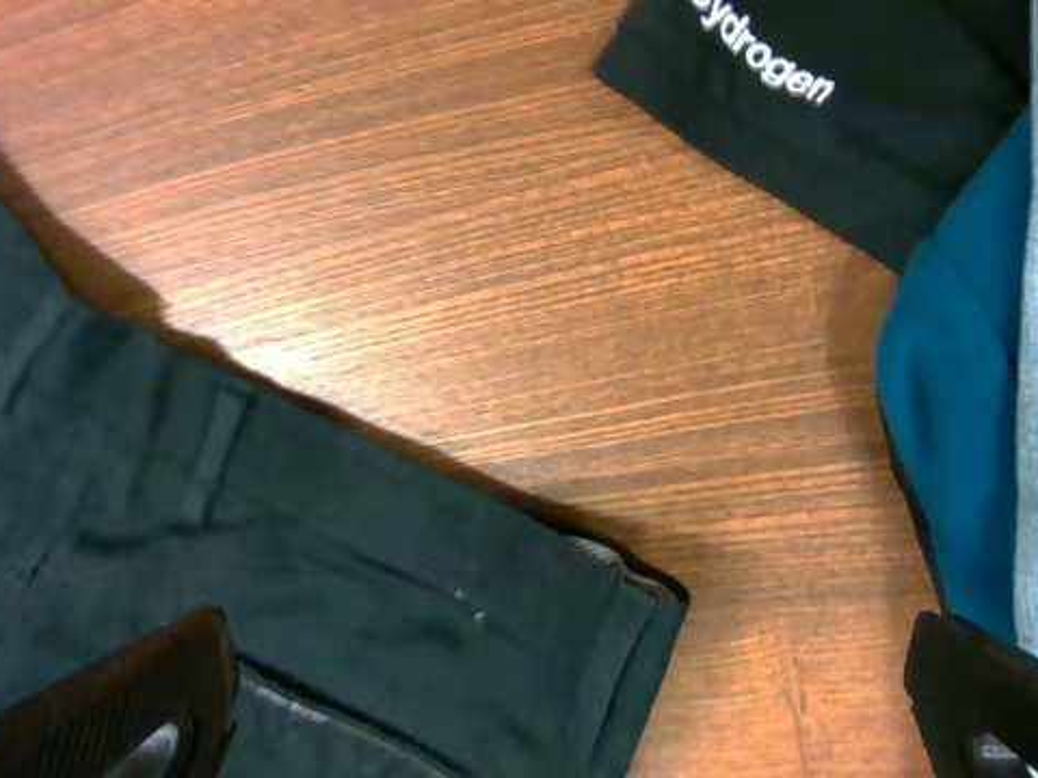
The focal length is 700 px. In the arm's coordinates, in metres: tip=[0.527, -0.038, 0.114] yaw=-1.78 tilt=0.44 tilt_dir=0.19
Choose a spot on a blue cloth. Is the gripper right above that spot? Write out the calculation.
Blue cloth: at (950, 331)
Spot straight below the gripper: (659, 493)
Gap right in the picture ≈ 0.074 m
Gap up in the picture ≈ 0.047 m
Picture right, in the arm's axes = (cos(yaw), sin(yaw)) = (cos(-1.78), sin(-1.78)) = (-0.208, -0.978)
Picture up, in the arm's axes = (-sin(yaw), cos(yaw)) = (0.978, -0.208)
Move = gap right · picture right + gap up · picture up = 0.074 · (-0.208, -0.978) + 0.047 · (0.978, -0.208) = (0.031, -0.082) m
Goal = tip + move = (0.527, -0.038) + (0.031, -0.082) = (0.558, -0.120) m
Length of the move = √(0.031² + (-0.082)²) = 0.088 m
Lined up (within 0.02 m)? 0.088 ≥ 0.02, so no
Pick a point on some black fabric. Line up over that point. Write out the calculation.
Black fabric: at (863, 154)
Spot straight below the gripper: (659, 493)
Gap right in the picture ≈ 0.056 m
Gap up in the picture ≈ 0.097 m
Picture right, in the arm's axes = (cos(yaw), sin(yaw)) = (cos(-1.78), sin(-1.78)) = (-0.208, -0.978)
Picture up, in the arm's axes = (-sin(yaw), cos(yaw)) = (0.978, -0.208)
Move = gap right · picture right + gap up · picture up = 0.056 · (-0.208, -0.978) + 0.097 · (0.978, -0.208) = (0.083, -0.075) m
Goal = tip + move = (0.527, -0.038) + (0.083, -0.075) = (0.610, -0.113) m
Length of the move = √(0.083² + (-0.075)²) = 0.112 m
Lined up already (within 0.02 m)? 0.112 ≥ 0.02, so no
